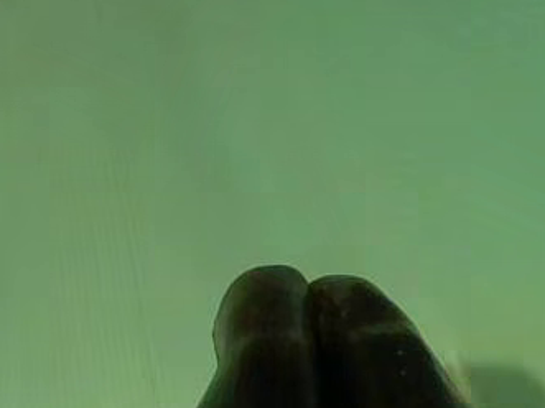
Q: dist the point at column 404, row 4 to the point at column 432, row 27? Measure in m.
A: About 0.020 m
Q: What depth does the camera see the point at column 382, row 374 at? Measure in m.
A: About 0.068 m
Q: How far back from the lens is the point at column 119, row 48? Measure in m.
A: About 0.320 m
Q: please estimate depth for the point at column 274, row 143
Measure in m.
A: About 0.269 m
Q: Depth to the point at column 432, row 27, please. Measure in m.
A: About 0.289 m
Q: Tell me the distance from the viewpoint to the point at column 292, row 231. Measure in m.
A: About 0.243 m
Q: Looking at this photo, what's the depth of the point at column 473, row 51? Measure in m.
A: About 0.276 m
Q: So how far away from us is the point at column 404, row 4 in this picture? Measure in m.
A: About 0.300 m
